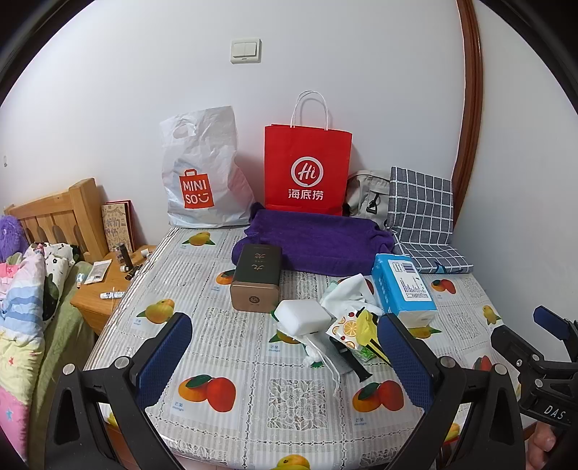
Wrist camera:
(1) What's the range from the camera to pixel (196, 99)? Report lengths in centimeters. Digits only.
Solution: 53.4
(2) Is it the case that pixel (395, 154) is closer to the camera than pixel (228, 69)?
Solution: no
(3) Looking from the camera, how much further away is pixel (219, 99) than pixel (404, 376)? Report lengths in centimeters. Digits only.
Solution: 46.6
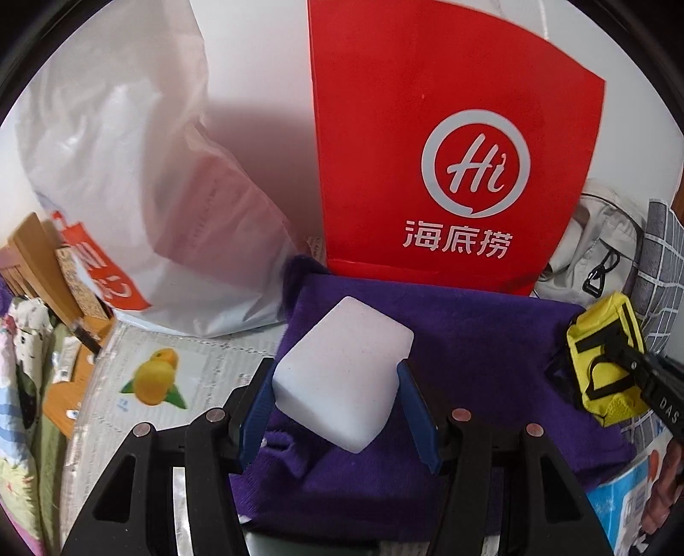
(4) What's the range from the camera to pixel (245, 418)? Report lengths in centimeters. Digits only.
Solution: 7.3
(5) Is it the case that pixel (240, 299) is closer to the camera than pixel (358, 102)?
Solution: no
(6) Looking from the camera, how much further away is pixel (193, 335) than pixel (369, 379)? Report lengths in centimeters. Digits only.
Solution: 10.5
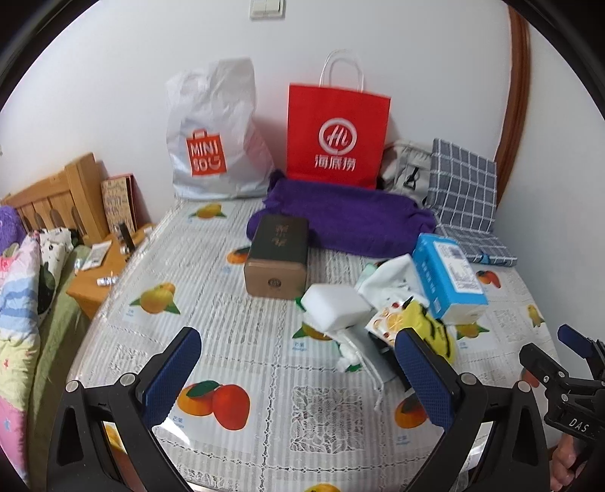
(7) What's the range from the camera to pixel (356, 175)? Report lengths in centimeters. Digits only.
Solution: 52.4
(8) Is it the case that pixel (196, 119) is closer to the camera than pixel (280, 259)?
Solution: no
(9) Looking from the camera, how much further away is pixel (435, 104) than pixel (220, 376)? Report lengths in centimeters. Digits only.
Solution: 23.4
